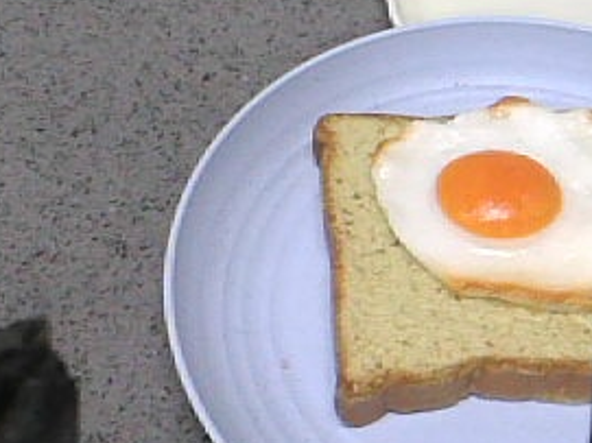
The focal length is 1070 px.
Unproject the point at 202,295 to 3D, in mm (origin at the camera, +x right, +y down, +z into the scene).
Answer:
(-30, 23, 343)

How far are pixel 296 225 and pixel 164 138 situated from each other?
72mm

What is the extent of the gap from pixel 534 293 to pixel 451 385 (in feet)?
0.123

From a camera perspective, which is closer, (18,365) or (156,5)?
(18,365)

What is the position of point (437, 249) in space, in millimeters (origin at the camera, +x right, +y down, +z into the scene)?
(45, 9, 336)

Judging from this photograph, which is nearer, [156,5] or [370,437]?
[370,437]

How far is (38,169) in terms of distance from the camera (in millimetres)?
408

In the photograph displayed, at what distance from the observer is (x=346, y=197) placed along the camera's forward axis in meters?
0.360

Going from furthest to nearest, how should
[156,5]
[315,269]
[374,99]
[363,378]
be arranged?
[156,5] → [374,99] → [315,269] → [363,378]

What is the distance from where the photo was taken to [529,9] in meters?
0.448

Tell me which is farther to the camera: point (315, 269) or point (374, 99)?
point (374, 99)

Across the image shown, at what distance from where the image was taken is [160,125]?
0.421 m

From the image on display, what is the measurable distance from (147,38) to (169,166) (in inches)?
2.92

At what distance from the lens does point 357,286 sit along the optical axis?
33.7 cm

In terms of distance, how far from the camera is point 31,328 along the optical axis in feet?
0.341

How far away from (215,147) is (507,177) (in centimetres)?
10.0

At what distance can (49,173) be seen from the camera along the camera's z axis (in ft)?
1.334

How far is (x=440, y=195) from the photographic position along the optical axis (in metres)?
0.345

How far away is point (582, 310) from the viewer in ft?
1.059

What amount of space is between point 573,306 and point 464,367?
38 millimetres

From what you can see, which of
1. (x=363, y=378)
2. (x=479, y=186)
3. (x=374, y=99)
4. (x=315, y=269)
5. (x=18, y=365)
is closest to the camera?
(x=18, y=365)

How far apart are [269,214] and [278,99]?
0.043 meters

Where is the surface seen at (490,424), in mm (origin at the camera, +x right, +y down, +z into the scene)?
(59, 62, 328)
